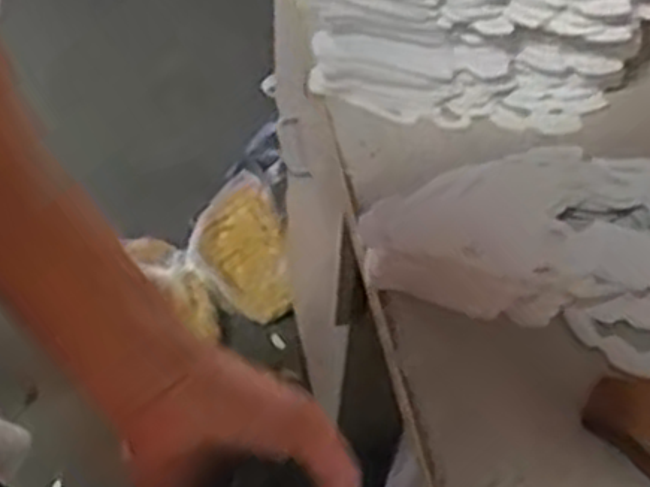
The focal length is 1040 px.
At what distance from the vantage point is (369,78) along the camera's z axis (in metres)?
0.813

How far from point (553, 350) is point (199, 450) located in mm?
325

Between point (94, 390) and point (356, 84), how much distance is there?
423 millimetres

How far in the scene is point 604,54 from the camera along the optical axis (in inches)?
31.29

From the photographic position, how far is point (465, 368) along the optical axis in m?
0.708

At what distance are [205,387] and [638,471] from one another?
0.327 meters

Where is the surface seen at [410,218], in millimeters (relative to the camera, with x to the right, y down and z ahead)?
(55, -16, 719)

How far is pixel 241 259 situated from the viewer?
1.597 meters

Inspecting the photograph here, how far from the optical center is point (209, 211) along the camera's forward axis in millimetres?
1660

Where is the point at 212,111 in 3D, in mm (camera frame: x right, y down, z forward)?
(-214, -245, 1951)

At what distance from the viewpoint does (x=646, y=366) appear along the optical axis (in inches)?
27.91

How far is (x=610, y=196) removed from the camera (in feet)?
2.432

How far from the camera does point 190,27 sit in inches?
79.36

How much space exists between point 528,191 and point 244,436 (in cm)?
35.0

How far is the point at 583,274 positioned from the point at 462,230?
83 millimetres

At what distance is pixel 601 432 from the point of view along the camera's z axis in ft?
2.222

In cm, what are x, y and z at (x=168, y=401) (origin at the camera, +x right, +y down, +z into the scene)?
(-7.2, 7.2, 46.8)
